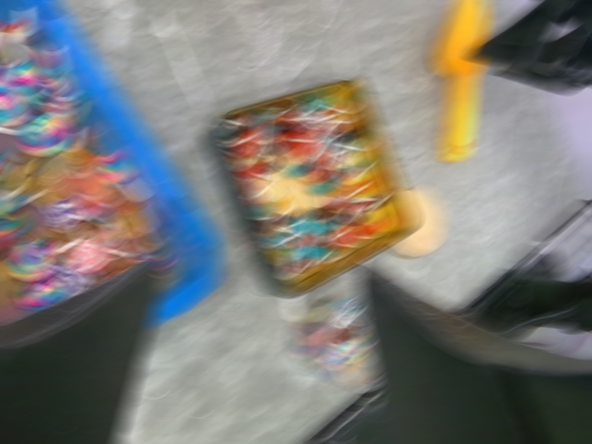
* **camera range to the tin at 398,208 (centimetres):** 43.3
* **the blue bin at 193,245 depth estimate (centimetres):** 26.3
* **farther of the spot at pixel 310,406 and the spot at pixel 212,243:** spot at pixel 310,406
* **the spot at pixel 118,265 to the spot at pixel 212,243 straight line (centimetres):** 9.3
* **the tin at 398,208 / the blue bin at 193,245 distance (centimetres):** 24.7
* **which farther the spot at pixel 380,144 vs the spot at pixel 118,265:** spot at pixel 380,144
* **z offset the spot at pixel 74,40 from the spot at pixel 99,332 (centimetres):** 13.1
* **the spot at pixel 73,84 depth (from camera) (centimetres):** 24.3
